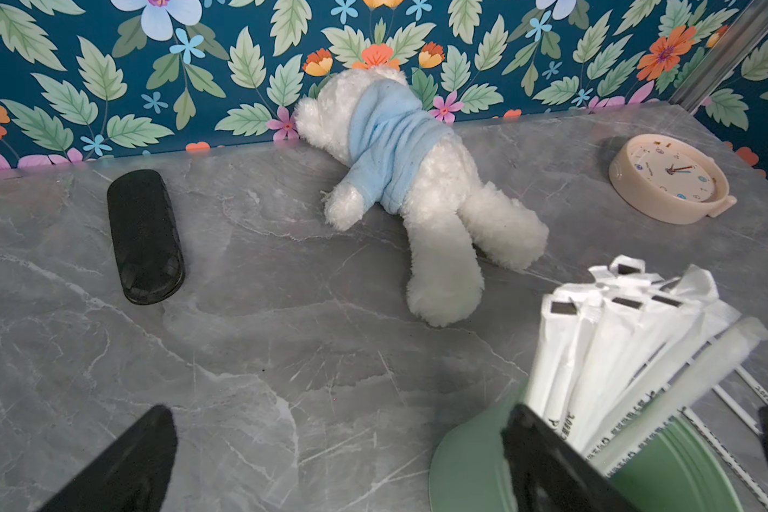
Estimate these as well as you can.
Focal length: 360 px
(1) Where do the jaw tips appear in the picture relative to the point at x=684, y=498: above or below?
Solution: The jaw tips appear above the point at x=684, y=498 in the picture.
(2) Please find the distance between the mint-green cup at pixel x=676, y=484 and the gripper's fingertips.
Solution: 19.4 centimetres, roughly.
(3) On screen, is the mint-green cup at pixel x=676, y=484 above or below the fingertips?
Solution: The mint-green cup at pixel x=676, y=484 appears below the fingertips in the picture.
